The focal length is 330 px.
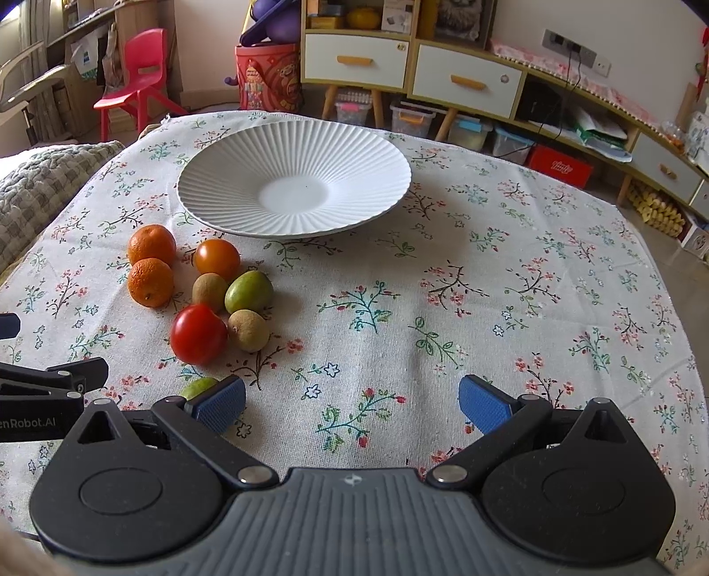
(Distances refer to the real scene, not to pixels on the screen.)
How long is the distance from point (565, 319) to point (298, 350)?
0.217 meters

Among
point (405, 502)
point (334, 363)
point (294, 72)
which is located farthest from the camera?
point (294, 72)

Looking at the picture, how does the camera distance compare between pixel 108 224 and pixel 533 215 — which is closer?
pixel 108 224

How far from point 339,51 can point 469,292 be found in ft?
3.490

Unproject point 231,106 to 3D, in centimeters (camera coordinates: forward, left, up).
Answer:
(126.6, 55.6, 90.3)

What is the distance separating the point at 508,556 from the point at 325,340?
7.07 inches

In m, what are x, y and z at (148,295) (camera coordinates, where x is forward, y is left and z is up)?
(0.198, 0.141, 0.004)

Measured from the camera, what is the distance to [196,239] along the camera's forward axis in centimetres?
25.6

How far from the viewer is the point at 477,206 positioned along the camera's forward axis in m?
0.327

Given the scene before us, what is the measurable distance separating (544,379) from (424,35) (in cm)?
117.3

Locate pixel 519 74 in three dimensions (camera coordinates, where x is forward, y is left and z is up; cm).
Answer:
(79.9, -56.0, 75.5)

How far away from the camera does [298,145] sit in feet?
1.066

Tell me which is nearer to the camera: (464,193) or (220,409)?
(220,409)

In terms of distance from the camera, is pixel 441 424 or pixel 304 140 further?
pixel 304 140

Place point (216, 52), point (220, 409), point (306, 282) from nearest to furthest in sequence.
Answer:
point (220, 409)
point (306, 282)
point (216, 52)

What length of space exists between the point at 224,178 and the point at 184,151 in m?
0.142

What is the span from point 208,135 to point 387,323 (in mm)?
359

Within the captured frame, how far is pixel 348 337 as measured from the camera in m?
0.210

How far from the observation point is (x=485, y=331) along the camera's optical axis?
0.224 meters

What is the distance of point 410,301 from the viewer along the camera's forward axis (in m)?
0.232

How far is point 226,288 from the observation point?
8.30 inches

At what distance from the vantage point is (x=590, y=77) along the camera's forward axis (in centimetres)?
75.0

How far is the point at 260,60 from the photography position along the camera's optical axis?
935 millimetres
